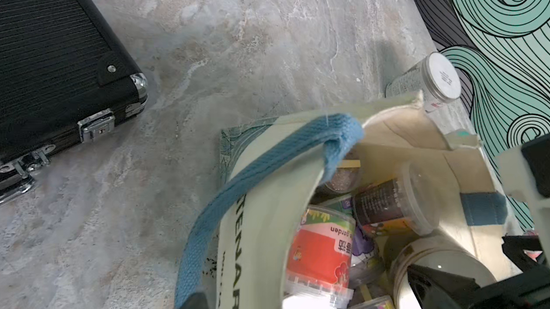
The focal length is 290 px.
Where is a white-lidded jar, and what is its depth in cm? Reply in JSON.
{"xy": [433, 76], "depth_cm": 48.5}
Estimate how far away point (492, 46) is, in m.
0.691
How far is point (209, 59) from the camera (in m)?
0.387
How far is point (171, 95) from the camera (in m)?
0.344
